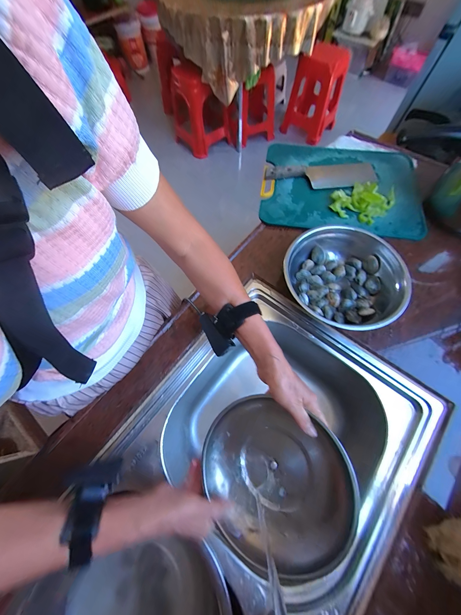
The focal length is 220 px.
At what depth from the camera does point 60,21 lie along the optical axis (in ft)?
0.421

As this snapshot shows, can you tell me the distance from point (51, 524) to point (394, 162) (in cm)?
98.3

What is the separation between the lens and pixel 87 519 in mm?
252

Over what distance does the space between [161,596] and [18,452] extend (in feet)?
3.158

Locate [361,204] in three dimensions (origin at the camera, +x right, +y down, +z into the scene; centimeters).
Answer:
(31.3, -24.8, 52.2)

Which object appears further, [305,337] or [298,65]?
[298,65]

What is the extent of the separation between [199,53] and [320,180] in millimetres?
1543

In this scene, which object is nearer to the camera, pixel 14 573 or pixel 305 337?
pixel 14 573

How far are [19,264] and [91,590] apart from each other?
57.7 centimetres

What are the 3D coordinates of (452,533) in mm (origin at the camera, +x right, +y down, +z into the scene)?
(297, 301, 291)

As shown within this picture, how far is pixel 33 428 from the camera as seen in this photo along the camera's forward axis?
108.6 centimetres

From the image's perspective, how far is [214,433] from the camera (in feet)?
1.157

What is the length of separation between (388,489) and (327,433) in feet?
0.648

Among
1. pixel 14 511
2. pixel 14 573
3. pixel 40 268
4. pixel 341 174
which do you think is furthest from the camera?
pixel 341 174

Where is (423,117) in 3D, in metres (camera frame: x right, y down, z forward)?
(0.427, -0.419, 0.480)

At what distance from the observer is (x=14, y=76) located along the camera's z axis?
4.11 inches

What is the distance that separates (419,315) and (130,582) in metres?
0.744

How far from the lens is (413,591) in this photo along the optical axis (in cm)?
28.5

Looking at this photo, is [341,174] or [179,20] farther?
[179,20]

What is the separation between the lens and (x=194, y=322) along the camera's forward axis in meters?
0.452

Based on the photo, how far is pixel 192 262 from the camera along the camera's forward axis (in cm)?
29.6

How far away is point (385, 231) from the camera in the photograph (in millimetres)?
516

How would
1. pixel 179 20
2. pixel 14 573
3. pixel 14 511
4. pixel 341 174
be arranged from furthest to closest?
pixel 179 20, pixel 341 174, pixel 14 511, pixel 14 573
